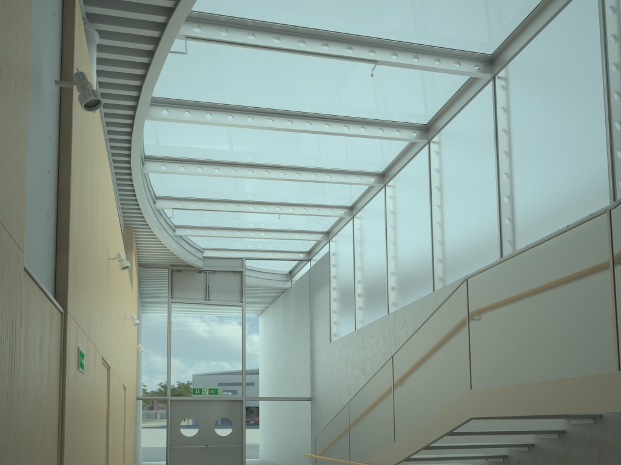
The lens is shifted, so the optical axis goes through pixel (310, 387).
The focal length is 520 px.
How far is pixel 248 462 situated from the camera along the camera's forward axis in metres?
14.0

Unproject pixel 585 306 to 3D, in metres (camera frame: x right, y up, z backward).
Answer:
(1.77, 0.52, -3.32)

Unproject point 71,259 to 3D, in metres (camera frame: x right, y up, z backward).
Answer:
(-1.47, 0.78, -3.16)

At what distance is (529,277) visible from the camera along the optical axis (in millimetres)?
3829

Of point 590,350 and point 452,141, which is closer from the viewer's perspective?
point 590,350

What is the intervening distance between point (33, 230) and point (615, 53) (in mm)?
5551

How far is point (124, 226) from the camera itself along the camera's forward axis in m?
10.6

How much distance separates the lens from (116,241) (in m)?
6.51

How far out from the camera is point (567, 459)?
5473 millimetres

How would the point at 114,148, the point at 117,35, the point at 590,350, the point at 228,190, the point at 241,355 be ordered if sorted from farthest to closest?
the point at 241,355 > the point at 228,190 > the point at 114,148 > the point at 117,35 > the point at 590,350

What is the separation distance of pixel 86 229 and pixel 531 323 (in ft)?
11.0

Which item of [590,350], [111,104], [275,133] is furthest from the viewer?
[275,133]

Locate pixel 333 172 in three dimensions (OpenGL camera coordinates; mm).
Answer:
(432, 4060, -9776)

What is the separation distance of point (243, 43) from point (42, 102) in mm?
4027

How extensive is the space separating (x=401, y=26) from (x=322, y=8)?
101cm

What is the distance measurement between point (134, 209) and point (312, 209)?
378 centimetres

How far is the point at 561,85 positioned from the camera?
5.65 metres

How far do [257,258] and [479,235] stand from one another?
8.47 metres

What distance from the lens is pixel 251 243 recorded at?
13.8 m

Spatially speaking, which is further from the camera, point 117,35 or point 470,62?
point 470,62

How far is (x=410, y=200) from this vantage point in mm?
9051

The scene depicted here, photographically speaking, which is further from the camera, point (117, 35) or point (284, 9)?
point (284, 9)

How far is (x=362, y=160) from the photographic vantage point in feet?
30.9
